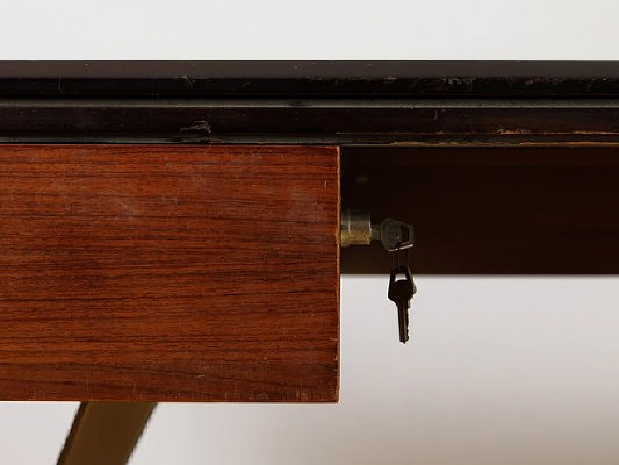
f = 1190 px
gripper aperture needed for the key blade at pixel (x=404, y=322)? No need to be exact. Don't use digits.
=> six millimetres
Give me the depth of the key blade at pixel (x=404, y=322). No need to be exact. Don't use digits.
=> seven hundred thirty-five millimetres
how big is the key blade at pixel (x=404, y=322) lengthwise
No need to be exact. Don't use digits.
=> twenty-three millimetres
